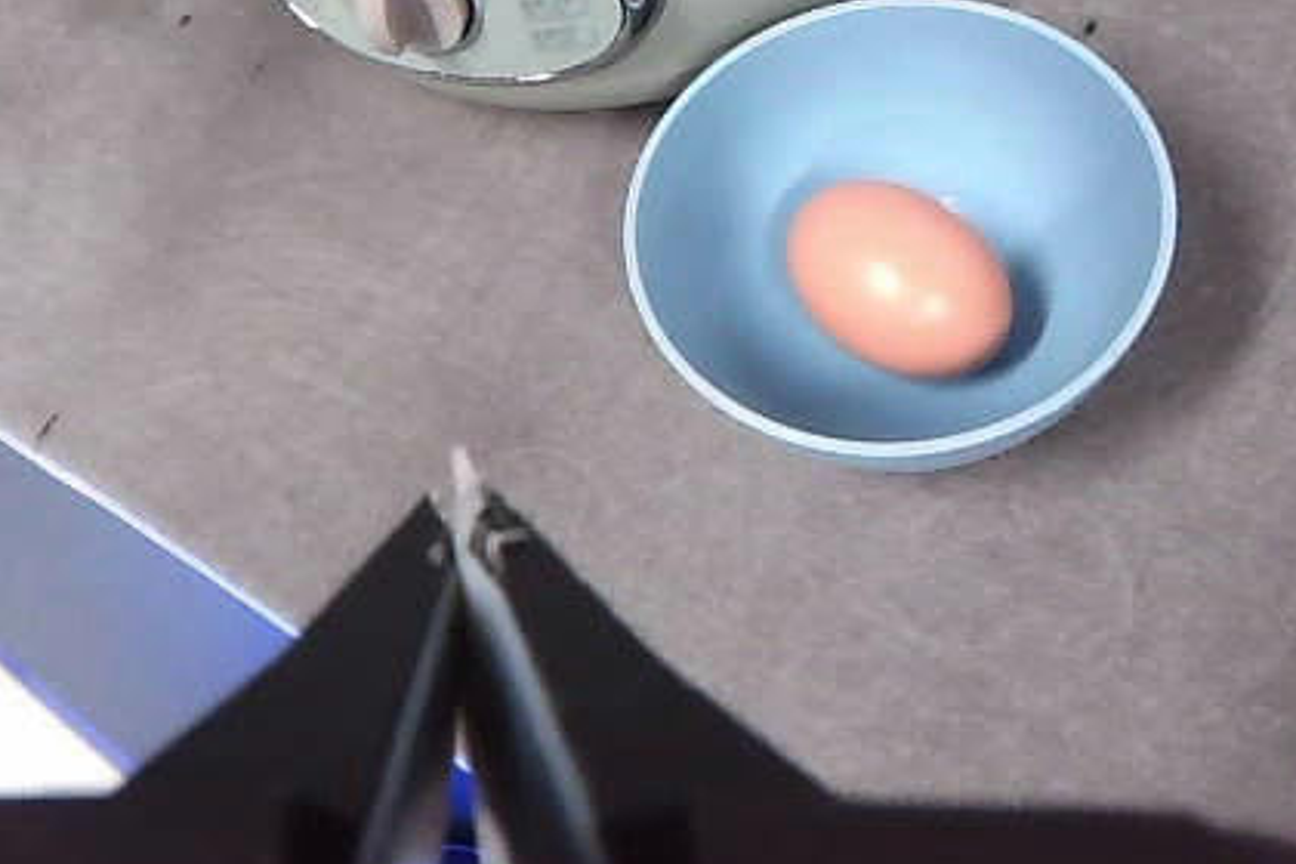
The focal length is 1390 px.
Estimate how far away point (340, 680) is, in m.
0.092
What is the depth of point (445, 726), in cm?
11.3
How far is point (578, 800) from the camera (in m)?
0.079
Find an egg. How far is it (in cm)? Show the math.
Position in the image: (893, 279)
Opposite edges: (803, 203), (991, 354)
Span in the image = √((991 - 803)² + (354 - 203)²) = 241 px
Real span ≈ 5.8 cm
Depth = focal length · real span / span in the image = 1390 · 5.8 / 241 = 33.5 cm
